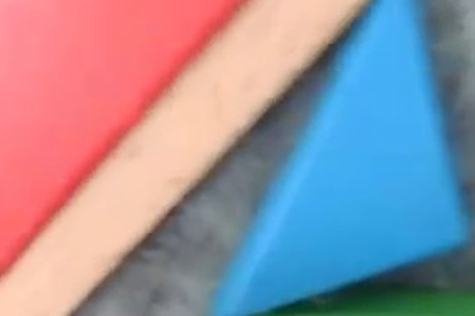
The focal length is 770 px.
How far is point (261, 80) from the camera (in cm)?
8.5
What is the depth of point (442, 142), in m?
0.089
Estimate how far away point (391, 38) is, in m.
0.082
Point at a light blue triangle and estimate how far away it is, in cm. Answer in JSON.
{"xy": [359, 178], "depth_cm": 9.0}
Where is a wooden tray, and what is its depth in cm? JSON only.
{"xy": [147, 193], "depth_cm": 9.2}
